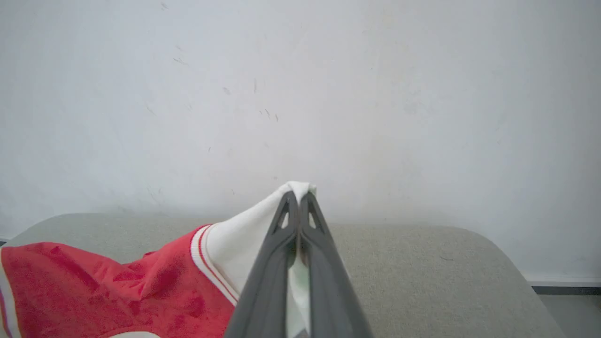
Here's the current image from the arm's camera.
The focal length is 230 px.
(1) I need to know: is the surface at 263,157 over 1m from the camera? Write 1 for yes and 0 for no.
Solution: 0
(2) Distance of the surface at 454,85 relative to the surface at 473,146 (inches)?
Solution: 5.0in
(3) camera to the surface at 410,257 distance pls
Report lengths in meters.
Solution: 0.365m
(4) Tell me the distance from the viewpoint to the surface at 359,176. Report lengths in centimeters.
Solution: 49.6cm
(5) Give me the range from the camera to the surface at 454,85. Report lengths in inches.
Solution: 15.0in
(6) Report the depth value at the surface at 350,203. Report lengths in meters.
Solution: 0.537m
